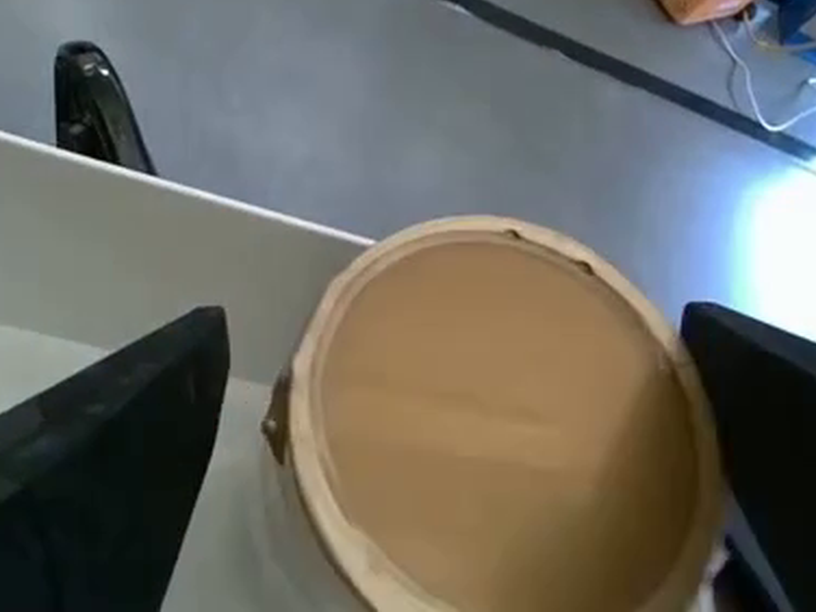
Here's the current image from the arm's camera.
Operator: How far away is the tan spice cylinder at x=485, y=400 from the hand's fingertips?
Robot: approx. 11 millimetres
